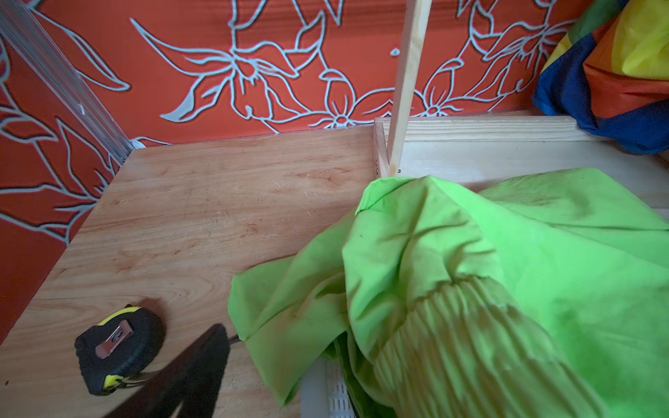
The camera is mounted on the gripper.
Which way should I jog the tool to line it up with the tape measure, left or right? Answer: left
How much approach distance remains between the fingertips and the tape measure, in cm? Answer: 9.4 centimeters
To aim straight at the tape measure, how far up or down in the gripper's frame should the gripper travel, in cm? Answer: 15.2 centimeters down
